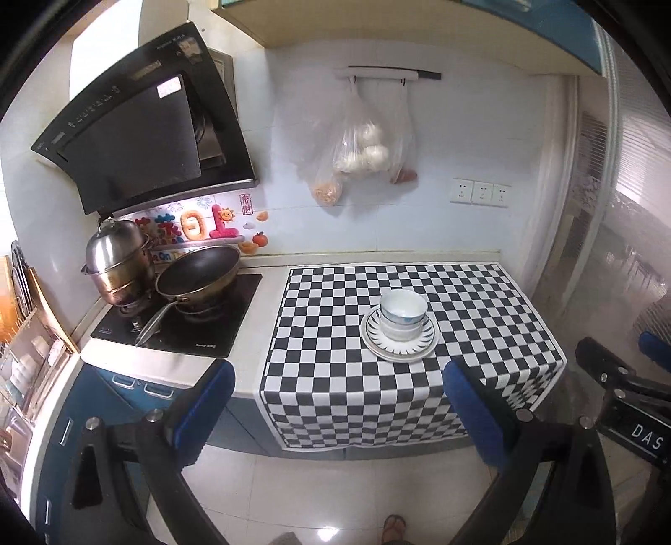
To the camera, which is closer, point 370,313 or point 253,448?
point 370,313

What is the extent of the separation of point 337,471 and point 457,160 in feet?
4.180

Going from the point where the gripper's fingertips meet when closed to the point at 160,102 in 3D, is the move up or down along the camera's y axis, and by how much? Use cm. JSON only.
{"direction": "up", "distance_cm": 46.3}

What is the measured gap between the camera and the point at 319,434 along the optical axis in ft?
1.924

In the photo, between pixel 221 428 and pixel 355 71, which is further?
pixel 221 428

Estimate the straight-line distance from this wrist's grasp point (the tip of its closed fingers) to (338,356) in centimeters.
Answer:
47.0

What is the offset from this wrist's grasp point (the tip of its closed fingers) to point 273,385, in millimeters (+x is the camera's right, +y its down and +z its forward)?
(-138, 190, 386)

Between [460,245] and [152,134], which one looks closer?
[152,134]

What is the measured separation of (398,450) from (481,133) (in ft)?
3.855

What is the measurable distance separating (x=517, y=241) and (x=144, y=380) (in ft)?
4.336

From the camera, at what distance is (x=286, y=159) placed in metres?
0.720

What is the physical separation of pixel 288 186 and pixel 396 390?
2.163 feet

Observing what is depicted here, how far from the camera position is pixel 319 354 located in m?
0.588

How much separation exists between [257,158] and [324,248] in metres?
0.388

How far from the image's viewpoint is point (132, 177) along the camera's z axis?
545 millimetres

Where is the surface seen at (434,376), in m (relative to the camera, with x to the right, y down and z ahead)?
(0.213, 0.208, 0.514)

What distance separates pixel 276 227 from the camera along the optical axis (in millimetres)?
861

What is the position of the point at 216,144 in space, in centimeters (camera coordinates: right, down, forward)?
(-33.5, -38.1, 58.7)

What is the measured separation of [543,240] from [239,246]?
1.099 metres

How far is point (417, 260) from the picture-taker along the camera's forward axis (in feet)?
2.969

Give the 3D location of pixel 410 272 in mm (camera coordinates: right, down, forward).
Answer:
(249, -33, 850)

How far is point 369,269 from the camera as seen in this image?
0.873 meters

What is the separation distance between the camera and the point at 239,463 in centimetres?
90.9

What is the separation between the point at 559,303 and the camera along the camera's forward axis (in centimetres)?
63.6

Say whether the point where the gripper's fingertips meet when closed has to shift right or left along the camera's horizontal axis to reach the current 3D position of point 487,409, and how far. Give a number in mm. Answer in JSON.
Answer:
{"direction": "right", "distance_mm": 54}
